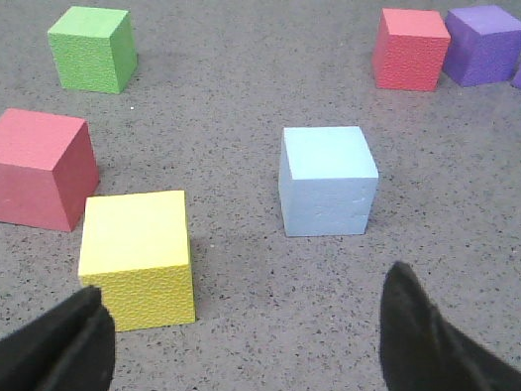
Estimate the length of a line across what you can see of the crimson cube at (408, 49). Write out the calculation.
Real size: about 7.3 cm
Endpoints: (375, 47), (446, 52)
Size in the image = sqrt((446 - 375)^2 + (52 - 47)^2) = 71 px
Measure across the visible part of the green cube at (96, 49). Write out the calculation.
Real size: about 8.4 cm
Endpoints: (50, 46), (134, 52)
Size in the image = sqrt((134 - 50)^2 + (52 - 46)^2) = 84 px
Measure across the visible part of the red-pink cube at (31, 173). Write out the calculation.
Real size: about 8.3 cm
Endpoints: (24, 224), (41, 112)
Size in the image = sqrt((41 - 24)^2 + (224 - 112)^2) = 113 px
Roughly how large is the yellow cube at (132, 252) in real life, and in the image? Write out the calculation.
Real size: about 8.3 cm
Endpoints: (128, 195), (139, 327)
Size in the image = sqrt((139 - 128)^2 + (327 - 195)^2) = 132 px
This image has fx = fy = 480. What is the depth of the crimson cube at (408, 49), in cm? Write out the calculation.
Distance from the camera = focal length * real size / size in the image = 480 * 7.3 / 71 = 49.4 cm
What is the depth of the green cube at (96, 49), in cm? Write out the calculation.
Distance from the camera = focal length * real size / size in the image = 480 * 8.4 / 84 = 48.0 cm
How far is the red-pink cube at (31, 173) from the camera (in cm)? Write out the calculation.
Distance from the camera = focal length * real size / size in the image = 480 * 8.3 / 113 = 35.3 cm
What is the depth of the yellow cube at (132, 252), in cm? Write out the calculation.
Distance from the camera = focal length * real size / size in the image = 480 * 8.3 / 132 = 30.2 cm
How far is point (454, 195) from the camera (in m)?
0.407
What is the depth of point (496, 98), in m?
0.515
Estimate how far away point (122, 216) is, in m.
0.295
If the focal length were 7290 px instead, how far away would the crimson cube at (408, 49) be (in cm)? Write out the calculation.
Distance from the camera = focal length * real size / size in the image = 7290 * 7.3 / 71 = 749.5 cm
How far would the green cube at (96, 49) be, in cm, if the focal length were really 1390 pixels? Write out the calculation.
Distance from the camera = focal length * real size / size in the image = 1390 * 8.4 / 84 = 139.0 cm
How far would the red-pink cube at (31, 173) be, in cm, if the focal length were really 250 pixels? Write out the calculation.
Distance from the camera = focal length * real size / size in the image = 250 * 8.3 / 113 = 18.4 cm
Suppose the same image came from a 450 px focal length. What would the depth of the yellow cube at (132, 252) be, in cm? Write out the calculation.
Distance from the camera = focal length * real size / size in the image = 450 * 8.3 / 132 = 28.3 cm
